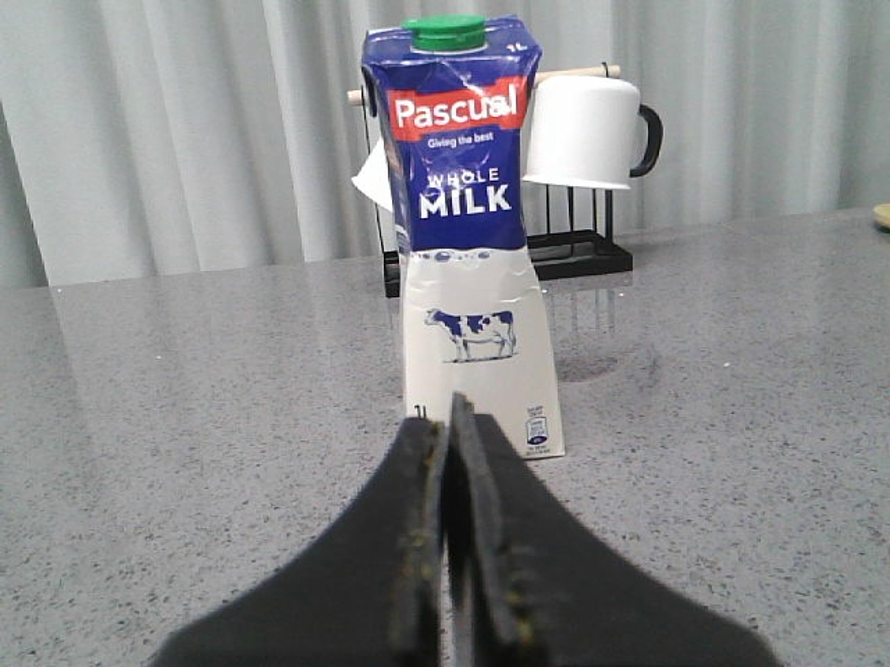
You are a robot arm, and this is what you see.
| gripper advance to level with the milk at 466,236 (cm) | 17.3 |
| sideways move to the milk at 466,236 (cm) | 1.1 right |
